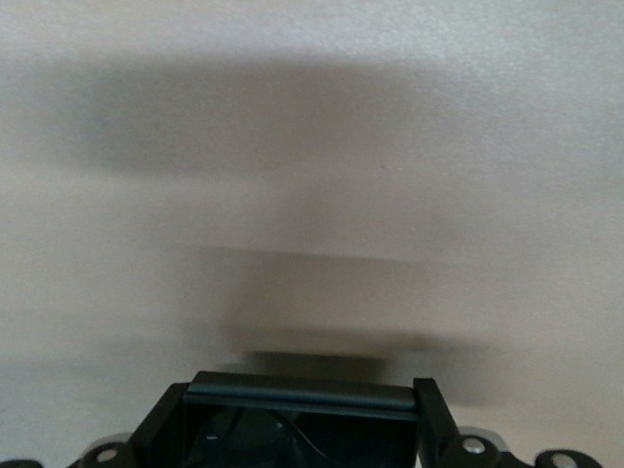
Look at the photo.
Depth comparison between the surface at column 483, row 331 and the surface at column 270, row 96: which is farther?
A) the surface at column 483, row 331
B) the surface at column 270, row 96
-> A)
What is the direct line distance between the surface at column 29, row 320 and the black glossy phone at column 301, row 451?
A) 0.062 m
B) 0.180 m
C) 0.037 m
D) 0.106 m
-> D)
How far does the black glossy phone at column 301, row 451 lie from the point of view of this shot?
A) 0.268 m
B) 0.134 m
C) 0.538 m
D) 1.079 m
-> B)
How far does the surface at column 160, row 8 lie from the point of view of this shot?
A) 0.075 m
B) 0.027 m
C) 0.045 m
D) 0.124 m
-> D)
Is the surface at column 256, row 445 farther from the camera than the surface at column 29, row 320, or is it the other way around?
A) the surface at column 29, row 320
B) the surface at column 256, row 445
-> A)
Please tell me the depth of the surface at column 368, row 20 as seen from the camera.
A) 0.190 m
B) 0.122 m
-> B)
